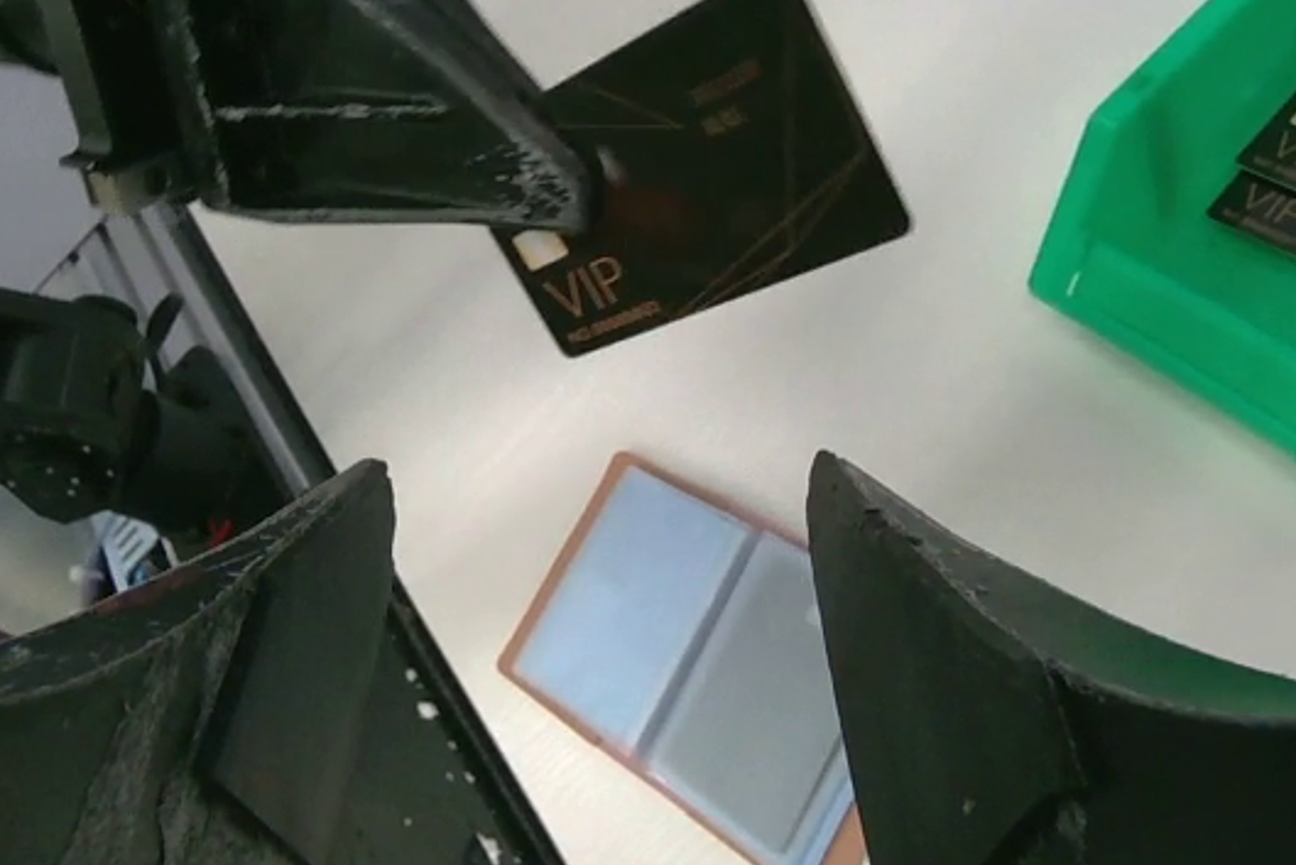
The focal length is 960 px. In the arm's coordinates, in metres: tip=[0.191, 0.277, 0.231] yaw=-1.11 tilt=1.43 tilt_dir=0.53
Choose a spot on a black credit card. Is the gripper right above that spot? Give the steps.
Black credit card: pixel (750, 143)
Going straight down, the gripper lands at: (902, 713)
Error right in the image ≈ 0.026 m (as if seen from straight overhead; perspective puts the point's pixel left of the landing spot)
Error up in the image ≈ 0.064 m
Image right, in the arm's axes = (cos(yaw), sin(yaw)) = (cos(-1.11), sin(-1.11)) = (0.445, -0.896)
Image up, in the arm's axes = (-sin(yaw), cos(yaw)) = (0.896, 0.445)
Move = error right * image right + error up * image up = 0.026 * (0.445, -0.896) + 0.064 * (0.896, 0.445) = (0.069, 0.005) m
Goal = tip + move = (0.191, 0.277) + (0.069, 0.005) = (0.260, 0.282) m
Distance to move = sqrt(0.069^2 + 0.005^2) = 0.069 m
Lined up (within 0.02 m)? 0.069 >= 0.02, so no
